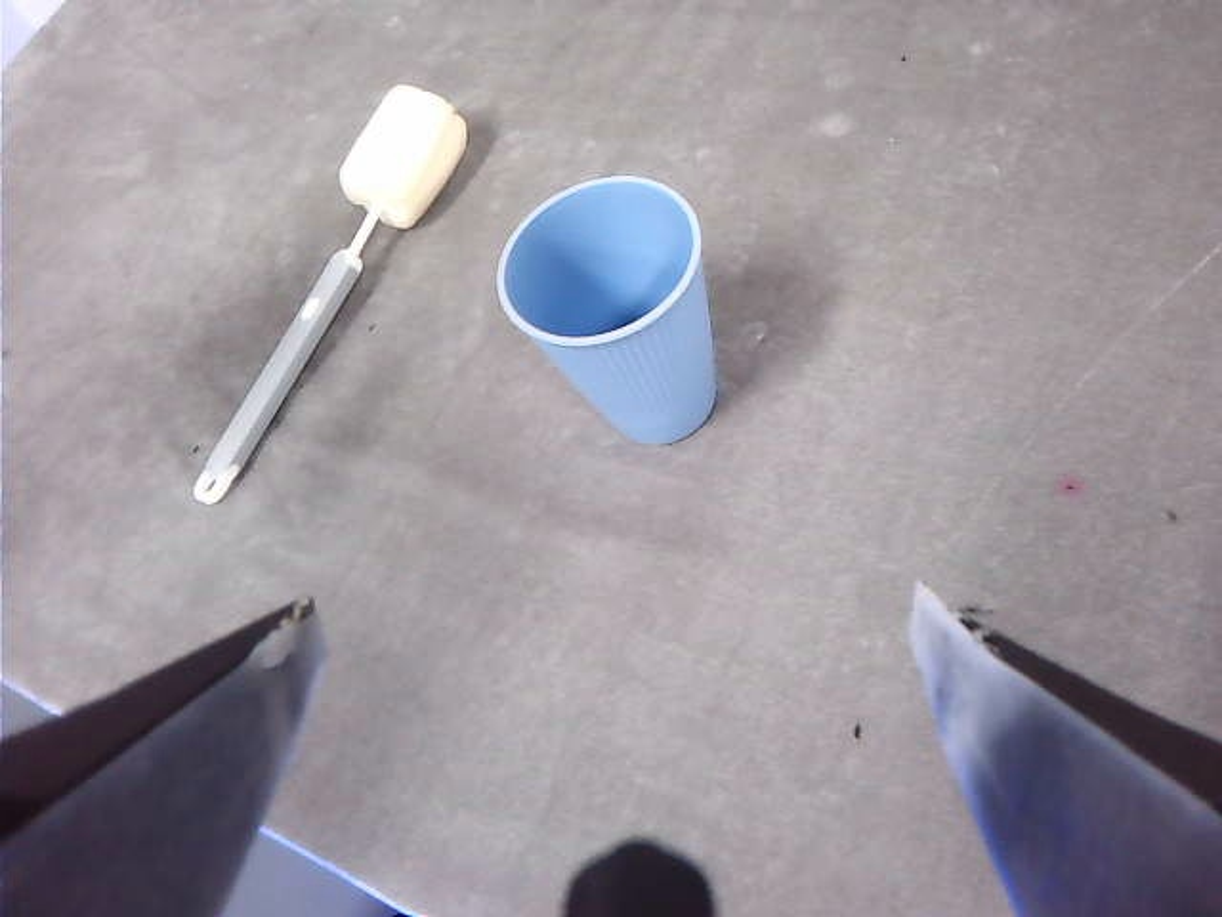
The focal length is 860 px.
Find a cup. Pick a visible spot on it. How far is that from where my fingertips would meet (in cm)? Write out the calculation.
Where the fingertips would meet: at (625, 622), depth ≈ 13.4 cm
Cup: at (600, 276), depth ≈ 38.9 cm
Ahead = object depth - fingertip depth = 38.9 - 13.4 = 25.5 cm
Right of the fingertips ≈ -1.2 cm
Down from the fingertips ≈ -10.7 cm
Distance = √(ahead² + right² + down²) = √(25.5² + (-1.2)² + (-10.7)²) = 27.7 cm
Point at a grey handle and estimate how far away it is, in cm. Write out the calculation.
Position in the image: (340, 272)
Edge pixels: (201, 501), (353, 254)
Apparent size = √((353 - 201)² + (501 - 254)²) = 290 px
Actual size ≈ 16.4 cm
Depth = focal length · actual size / apparent size = 860 · 16.4 / 290 = 48.6 cm
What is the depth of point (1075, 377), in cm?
37.0
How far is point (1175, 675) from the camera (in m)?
0.310
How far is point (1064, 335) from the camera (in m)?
0.380
